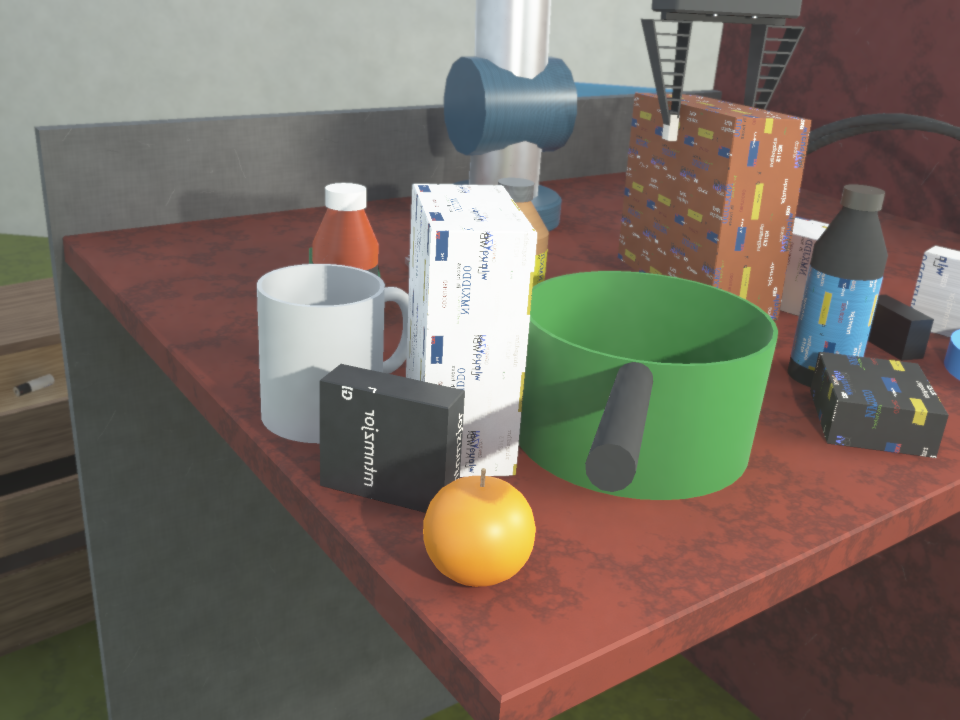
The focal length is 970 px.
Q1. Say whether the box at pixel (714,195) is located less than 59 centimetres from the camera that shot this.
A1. No.

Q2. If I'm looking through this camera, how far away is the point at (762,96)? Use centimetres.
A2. 82.5

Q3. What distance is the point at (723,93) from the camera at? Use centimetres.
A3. 151.5

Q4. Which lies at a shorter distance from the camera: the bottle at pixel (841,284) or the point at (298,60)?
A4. bottle at pixel (841,284)

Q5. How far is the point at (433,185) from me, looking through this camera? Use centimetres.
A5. 64.6

